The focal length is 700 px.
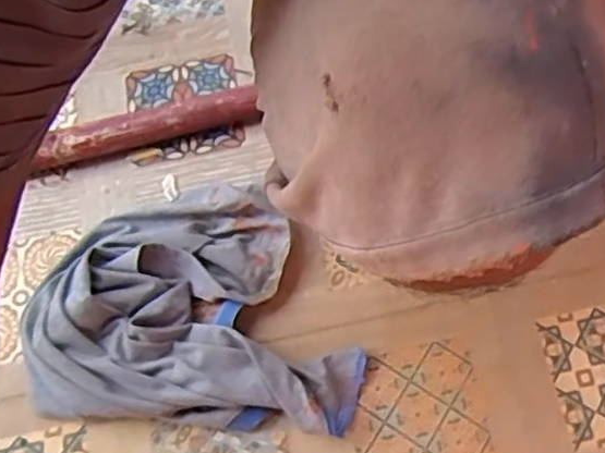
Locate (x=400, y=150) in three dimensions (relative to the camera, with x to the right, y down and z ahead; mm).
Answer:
(31, -23, 214)

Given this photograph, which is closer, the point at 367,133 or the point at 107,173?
the point at 367,133

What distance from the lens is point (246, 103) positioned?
0.691 metres

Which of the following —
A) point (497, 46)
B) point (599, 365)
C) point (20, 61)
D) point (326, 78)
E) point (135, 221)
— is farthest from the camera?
point (135, 221)

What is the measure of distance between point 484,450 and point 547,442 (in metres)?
0.052

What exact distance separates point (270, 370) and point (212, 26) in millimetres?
371

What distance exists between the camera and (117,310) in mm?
612

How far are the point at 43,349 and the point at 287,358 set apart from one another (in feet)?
0.633

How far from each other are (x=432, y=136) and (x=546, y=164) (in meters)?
0.036

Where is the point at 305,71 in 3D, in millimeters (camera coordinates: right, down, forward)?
(2, -54, 242)

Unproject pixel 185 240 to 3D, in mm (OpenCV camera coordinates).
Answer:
(-100, 11, 638)

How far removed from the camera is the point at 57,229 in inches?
26.82

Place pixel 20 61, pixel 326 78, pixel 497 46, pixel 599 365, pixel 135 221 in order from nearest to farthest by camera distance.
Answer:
pixel 497 46, pixel 326 78, pixel 20 61, pixel 599 365, pixel 135 221

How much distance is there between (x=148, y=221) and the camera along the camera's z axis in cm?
66.5

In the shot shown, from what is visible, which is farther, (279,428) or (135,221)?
(135,221)

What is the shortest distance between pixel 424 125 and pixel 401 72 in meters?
0.018

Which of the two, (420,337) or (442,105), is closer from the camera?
(442,105)

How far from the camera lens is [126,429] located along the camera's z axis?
0.620m

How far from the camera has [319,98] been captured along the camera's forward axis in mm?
233

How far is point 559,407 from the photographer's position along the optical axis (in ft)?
1.892

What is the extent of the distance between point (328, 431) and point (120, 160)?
0.324 metres

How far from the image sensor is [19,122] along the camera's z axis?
30.6 cm

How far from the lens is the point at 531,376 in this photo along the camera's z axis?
0.588 m
